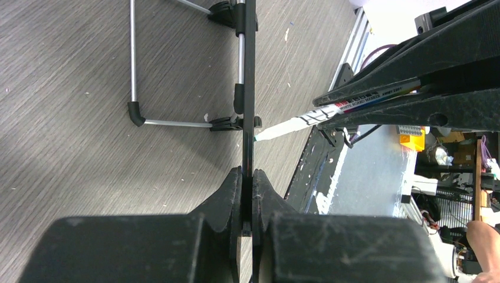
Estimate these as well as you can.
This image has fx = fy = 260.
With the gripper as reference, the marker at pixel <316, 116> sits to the right.
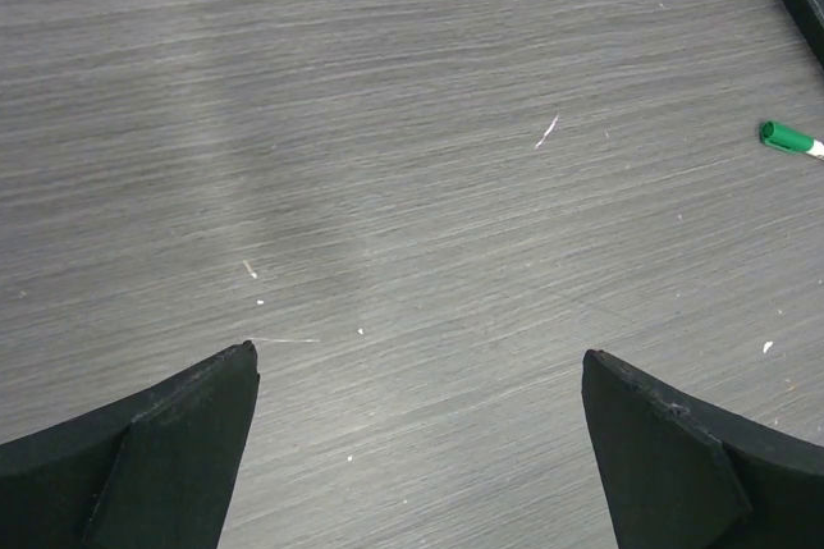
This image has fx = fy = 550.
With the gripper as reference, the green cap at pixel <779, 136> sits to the right.
